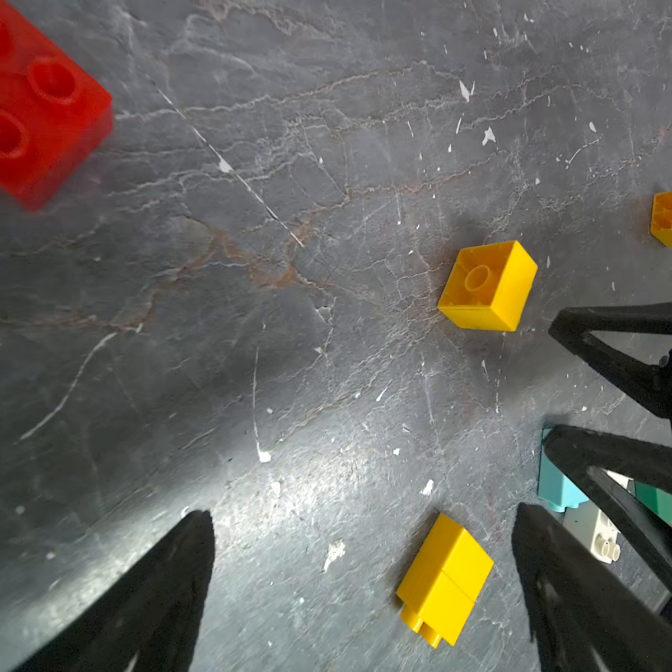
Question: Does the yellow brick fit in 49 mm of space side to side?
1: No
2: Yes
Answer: 2

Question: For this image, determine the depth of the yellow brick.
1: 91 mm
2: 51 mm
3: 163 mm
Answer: 3

